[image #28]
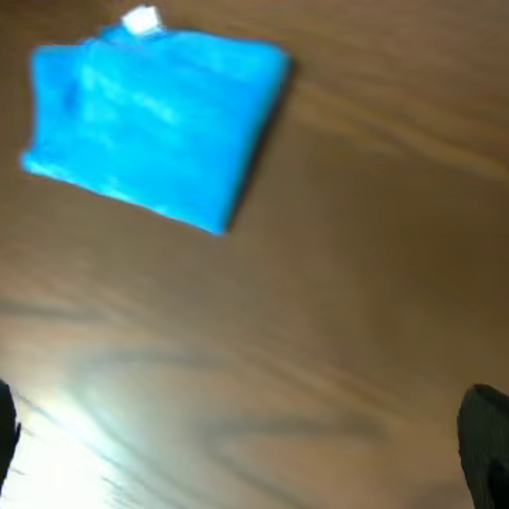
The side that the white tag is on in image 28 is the left.
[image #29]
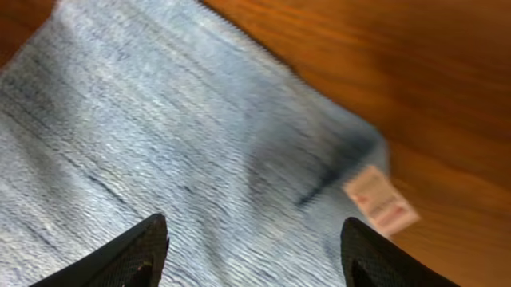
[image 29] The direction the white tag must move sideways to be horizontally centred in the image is left.
